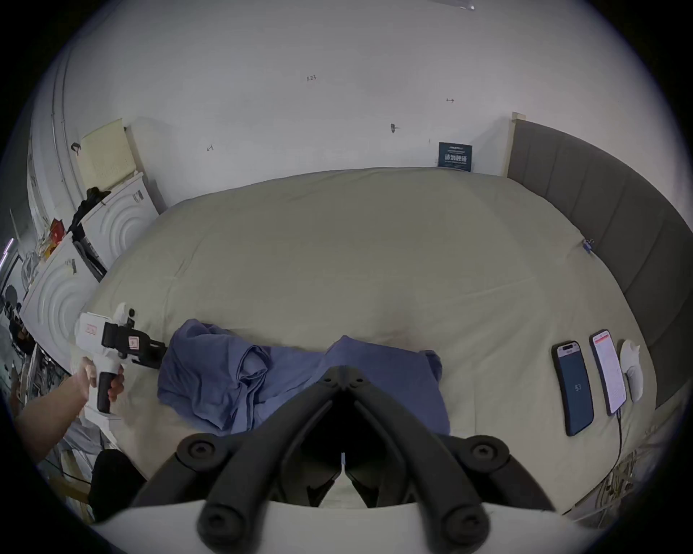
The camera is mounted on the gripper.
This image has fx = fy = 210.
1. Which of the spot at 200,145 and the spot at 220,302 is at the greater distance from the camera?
The spot at 200,145.
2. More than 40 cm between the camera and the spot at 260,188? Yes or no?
Yes.
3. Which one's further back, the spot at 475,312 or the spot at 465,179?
The spot at 465,179.
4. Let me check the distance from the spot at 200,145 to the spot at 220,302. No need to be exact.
110 cm.
